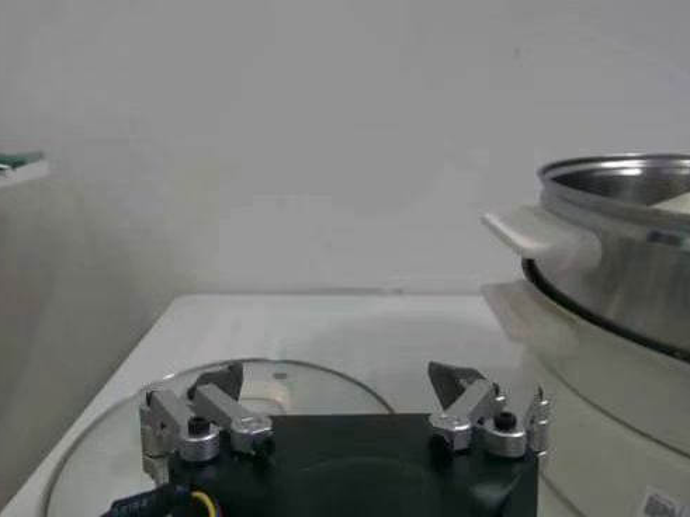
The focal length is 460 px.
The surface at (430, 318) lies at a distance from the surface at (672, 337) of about 37.2 cm.
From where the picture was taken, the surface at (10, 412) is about 74.1 cm away.
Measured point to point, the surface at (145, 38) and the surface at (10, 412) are 65.2 cm apart.
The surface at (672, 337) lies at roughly 23.9 cm from the camera.
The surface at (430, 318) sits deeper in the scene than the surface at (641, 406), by 34.4 cm.
